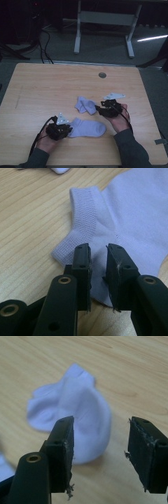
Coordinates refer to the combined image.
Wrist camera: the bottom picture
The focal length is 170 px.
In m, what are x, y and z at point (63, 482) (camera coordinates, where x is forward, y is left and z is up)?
(0.075, 0.009, -0.027)

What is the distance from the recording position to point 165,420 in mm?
190

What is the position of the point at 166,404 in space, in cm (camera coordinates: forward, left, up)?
(20.1, -9.8, 1.9)

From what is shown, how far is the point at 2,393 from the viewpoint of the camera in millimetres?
217

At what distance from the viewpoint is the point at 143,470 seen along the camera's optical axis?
0.079 metres

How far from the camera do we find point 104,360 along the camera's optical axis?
0.797 ft

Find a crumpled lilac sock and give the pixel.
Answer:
[76,416]

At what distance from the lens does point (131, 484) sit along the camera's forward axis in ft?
0.510

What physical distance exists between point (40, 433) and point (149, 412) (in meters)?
0.125

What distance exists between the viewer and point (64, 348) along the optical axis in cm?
26.0

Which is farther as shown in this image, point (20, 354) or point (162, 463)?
point (20, 354)

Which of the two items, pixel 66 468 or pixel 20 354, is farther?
pixel 20 354

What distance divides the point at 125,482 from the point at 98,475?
0.025 metres

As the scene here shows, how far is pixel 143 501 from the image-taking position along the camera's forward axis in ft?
0.485

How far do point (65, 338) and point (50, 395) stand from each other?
0.410 feet

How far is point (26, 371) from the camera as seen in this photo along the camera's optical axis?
0.237 m

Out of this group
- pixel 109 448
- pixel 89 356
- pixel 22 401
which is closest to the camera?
pixel 109 448

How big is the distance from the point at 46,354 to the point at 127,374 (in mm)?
121
